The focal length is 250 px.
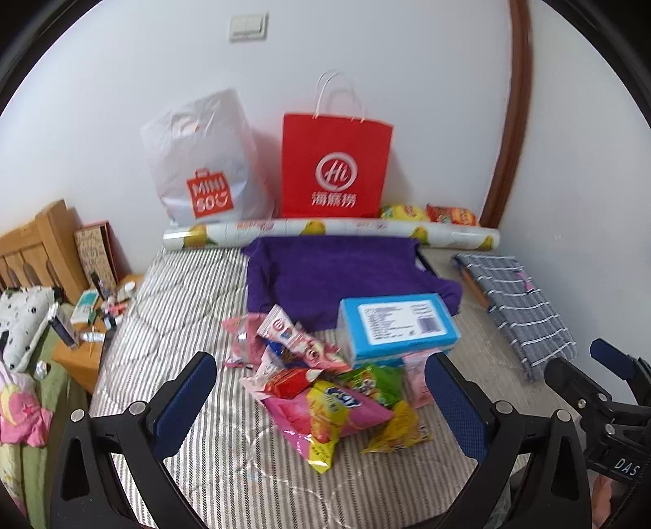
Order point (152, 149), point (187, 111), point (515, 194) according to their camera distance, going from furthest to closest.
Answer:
1. point (515, 194)
2. point (152, 149)
3. point (187, 111)

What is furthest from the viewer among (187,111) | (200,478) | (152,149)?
(152,149)

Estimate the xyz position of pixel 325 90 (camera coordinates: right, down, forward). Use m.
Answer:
(0.011, -0.457, 0.465)

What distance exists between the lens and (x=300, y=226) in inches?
19.60

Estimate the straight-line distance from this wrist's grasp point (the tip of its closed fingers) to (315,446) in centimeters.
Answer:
15.7

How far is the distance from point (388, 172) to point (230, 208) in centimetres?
43.0

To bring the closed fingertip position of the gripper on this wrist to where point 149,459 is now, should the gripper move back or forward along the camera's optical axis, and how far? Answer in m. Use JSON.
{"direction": "back", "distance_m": 0.089}

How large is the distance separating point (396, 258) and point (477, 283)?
18.8 centimetres

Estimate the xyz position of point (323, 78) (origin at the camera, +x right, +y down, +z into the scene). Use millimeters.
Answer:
(6, -481, 444)

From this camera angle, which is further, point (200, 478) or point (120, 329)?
point (120, 329)

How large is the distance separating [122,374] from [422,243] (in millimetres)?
648

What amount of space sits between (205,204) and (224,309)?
0.233m

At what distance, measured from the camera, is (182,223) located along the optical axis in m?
0.474

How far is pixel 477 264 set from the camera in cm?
48.9

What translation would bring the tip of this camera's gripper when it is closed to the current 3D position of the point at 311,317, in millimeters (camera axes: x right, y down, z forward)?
(-14, 14, 219)

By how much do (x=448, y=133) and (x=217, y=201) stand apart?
2.110ft

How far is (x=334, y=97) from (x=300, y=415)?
0.636 m

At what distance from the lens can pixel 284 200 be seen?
52.0cm

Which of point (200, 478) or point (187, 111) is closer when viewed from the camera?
point (200, 478)

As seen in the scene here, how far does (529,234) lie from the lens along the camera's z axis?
569mm

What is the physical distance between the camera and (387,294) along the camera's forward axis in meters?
0.432

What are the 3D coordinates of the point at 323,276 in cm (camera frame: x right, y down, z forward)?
(0.5, -1.2, 45.9)

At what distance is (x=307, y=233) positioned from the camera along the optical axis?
0.502 meters

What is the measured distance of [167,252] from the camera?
1.592ft

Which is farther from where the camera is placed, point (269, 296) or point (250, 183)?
point (250, 183)

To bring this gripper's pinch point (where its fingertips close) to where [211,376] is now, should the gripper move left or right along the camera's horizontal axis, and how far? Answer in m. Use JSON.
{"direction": "left", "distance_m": 0.049}

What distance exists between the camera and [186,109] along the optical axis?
12.02 inches
